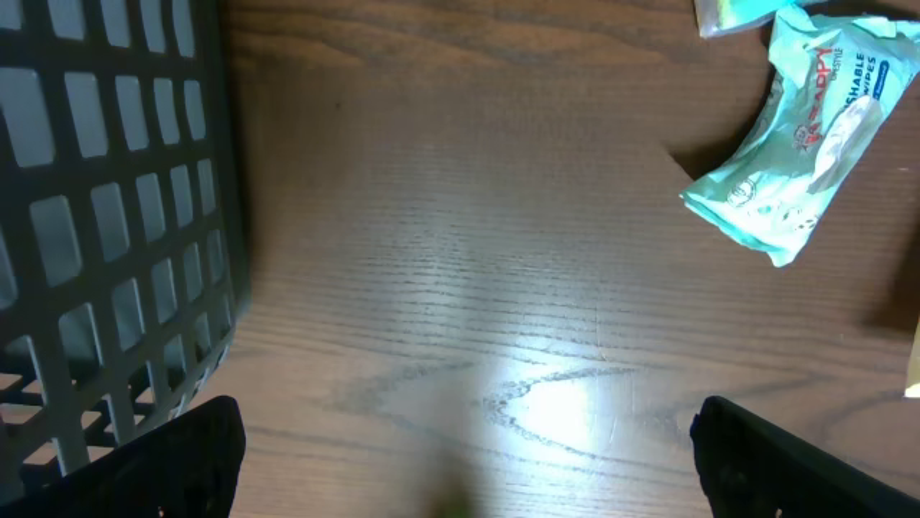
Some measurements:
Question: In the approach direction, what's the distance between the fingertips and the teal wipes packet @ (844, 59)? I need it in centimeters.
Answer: Approx. 14.4 cm.

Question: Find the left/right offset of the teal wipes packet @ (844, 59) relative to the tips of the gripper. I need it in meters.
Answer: 0.163 m right, roughly.

